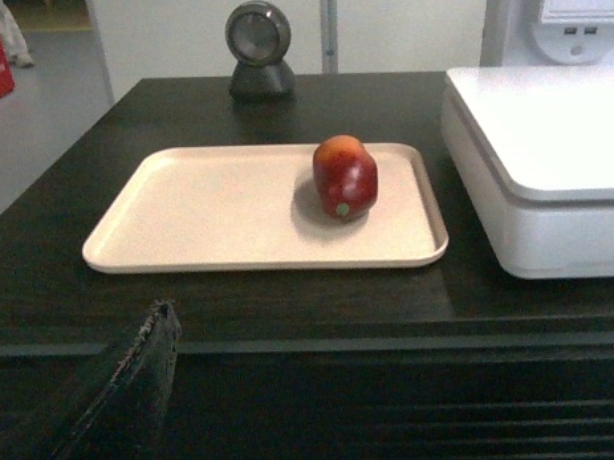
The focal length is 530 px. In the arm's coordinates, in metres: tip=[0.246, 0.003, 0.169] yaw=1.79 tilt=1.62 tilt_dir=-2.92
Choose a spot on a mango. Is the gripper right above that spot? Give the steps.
Mango: pixel (345, 178)
Going straight down, the gripper lands: below the image
Gap right in the image ≈ -0.009 m
Gap up in the image ≈ 0.340 m
Image right, in the arm's axes = (cos(yaw), sin(yaw)) = (cos(1.79), sin(1.79)) = (-0.217, 0.976)
Image up, in the arm's axes = (-sin(yaw), cos(yaw)) = (-0.976, -0.217)
Move = gap right × image right + gap up × image up = -0.009 × (-0.217, 0.976) + 0.340 × (-0.976, -0.217) = (-0.330, -0.083) m
Goal = tip + move = (0.246, 0.003) + (-0.330, -0.083) = (-0.084, -0.080) m
Length of the move = √((-0.330)² + (-0.083)²) = 0.340 m
Lined up (within 0.02 m)? 0.340 ≥ 0.02, so no
